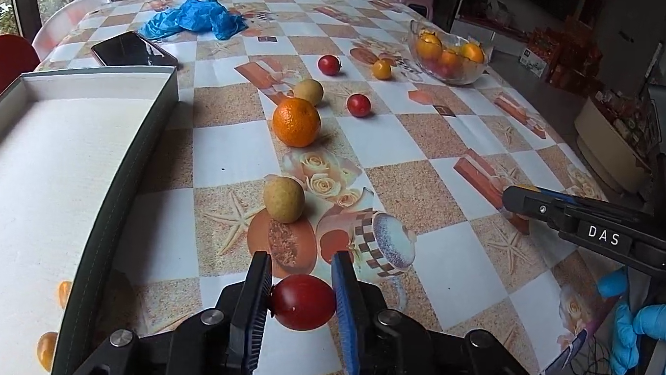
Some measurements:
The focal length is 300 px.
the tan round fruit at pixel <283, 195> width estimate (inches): 1
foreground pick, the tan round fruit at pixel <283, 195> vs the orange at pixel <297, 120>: tan round fruit
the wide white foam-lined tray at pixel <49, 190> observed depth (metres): 0.17
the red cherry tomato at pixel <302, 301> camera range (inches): 4
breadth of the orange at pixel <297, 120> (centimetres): 4
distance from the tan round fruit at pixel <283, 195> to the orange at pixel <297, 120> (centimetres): 7
